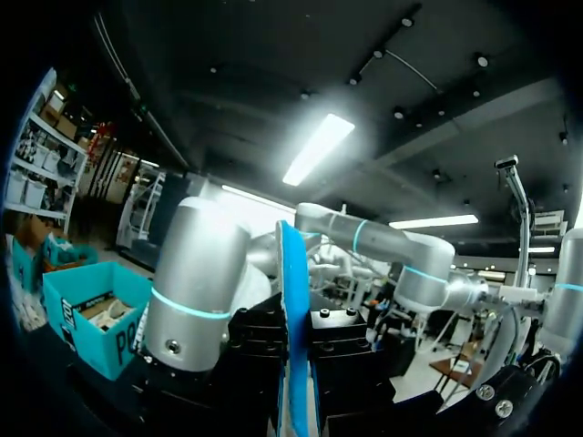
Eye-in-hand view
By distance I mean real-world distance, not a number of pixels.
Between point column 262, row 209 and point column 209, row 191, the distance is 140cm.
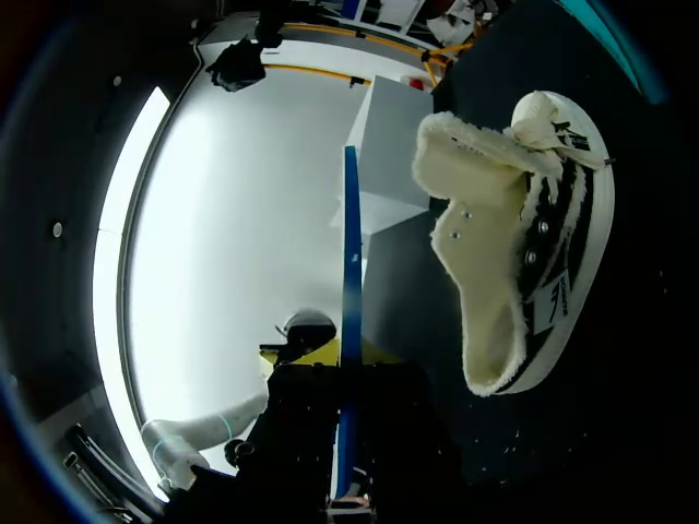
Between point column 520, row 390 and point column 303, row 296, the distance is 150cm.
